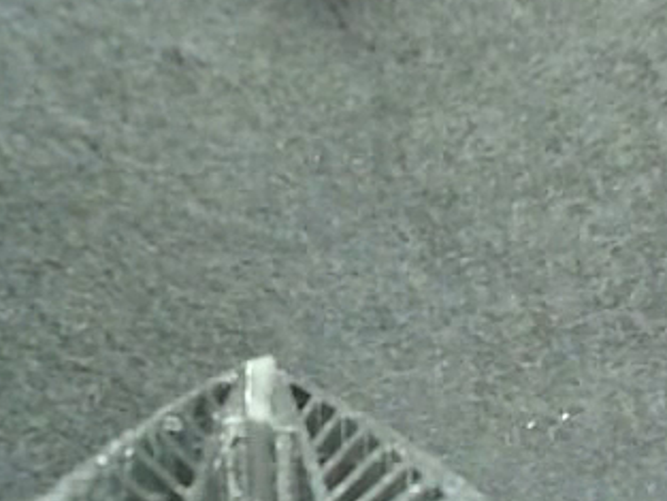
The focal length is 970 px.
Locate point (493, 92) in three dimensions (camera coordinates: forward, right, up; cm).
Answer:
(13.1, 2.2, 2.1)

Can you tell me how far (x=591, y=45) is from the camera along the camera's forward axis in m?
0.131

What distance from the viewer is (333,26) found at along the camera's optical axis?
0.424 feet

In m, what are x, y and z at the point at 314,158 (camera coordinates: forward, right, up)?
(0.129, -0.003, 0.012)

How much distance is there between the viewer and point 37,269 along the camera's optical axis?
12.7cm

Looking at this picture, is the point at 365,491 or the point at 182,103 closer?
the point at 365,491

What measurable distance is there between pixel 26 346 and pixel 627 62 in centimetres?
8.9

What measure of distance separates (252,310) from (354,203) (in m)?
0.020

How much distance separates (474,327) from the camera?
0.131 m

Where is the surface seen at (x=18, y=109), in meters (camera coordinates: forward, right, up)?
(0.127, -0.041, 0.018)

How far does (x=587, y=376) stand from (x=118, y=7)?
0.080 metres

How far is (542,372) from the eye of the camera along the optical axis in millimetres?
132

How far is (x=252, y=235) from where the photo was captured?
12.9cm

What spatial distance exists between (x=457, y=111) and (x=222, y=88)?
0.031 metres

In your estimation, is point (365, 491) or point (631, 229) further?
point (631, 229)

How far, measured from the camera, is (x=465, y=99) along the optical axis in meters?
0.130

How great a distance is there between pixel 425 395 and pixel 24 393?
0.053 meters

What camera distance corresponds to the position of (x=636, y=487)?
13.4cm

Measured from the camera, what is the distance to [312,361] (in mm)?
130
